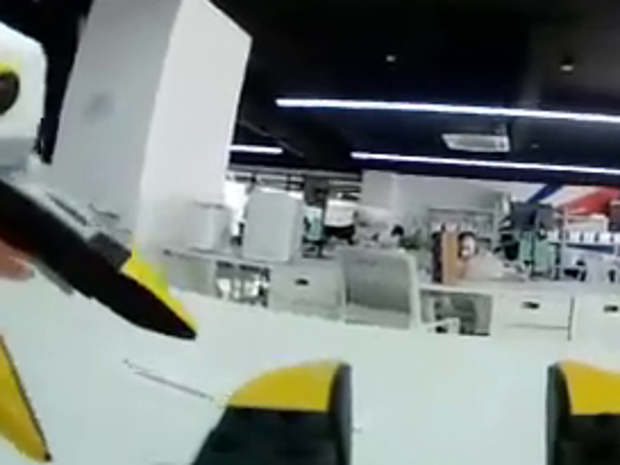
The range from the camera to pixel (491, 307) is 2.23 m.
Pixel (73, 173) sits 3.32 m from the camera.
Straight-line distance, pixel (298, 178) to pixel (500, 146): 2.18 m.
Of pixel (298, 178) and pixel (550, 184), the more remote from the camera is pixel (298, 178).
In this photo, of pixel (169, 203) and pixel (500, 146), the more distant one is pixel (500, 146).
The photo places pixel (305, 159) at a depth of 5.06 m.
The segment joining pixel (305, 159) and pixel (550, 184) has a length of 2.60 m.
